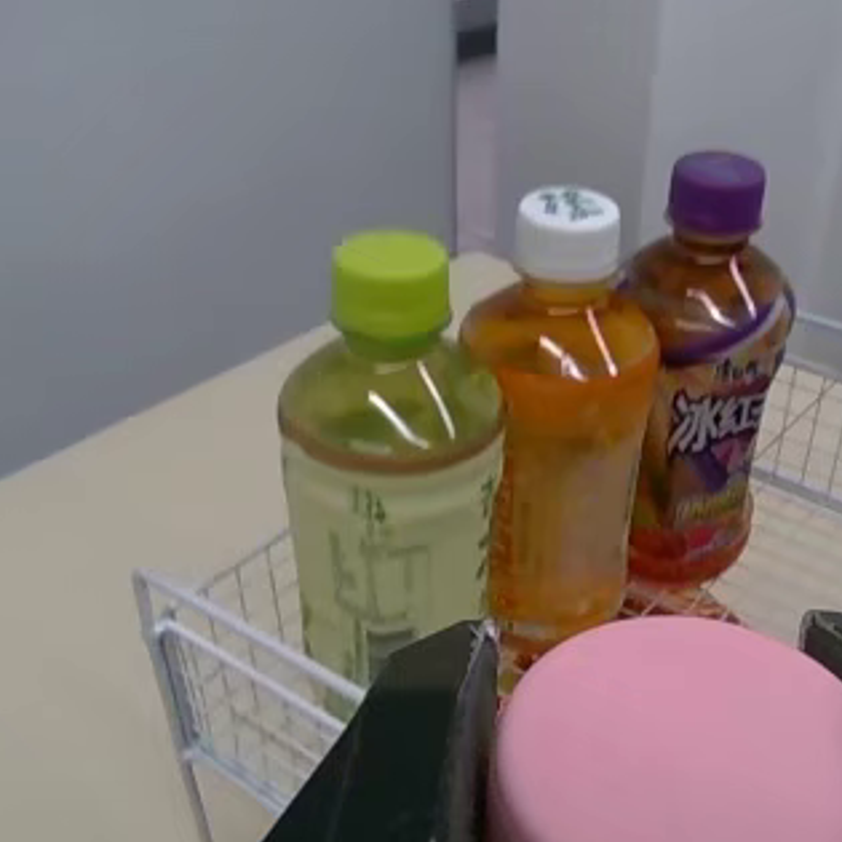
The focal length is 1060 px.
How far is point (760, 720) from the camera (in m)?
0.08
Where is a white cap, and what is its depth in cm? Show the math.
Location: (565, 223)
Opposite edges: (517, 233), (618, 233)
Apparent span = 618 - 517 = 101 px
Physical span ≈ 2.6 cm
Distance = focal length * physical span / apparent span = 1060 * 2.6 / 101 = 27.3 cm
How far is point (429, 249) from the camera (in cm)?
26.3
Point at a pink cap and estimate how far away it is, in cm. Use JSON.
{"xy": [696, 800], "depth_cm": 7.5}
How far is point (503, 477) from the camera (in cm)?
30.7
